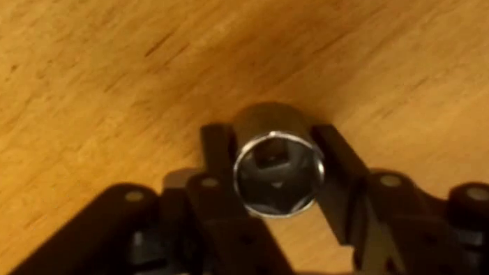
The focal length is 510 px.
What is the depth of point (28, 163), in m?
0.176
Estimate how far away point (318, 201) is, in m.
0.161
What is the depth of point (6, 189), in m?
0.179
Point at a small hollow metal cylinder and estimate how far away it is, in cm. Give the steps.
Location: (278, 162)
Edges: (276, 102), (280, 217)
Span in pixels = sqrt((280 - 276)^2 + (217 - 102)^2) = 115 px
Actual span ≈ 3.5 cm
Distance from the camera = focal length * actual span / span in pixels = 510 * 3.5 / 115 = 15.5 cm
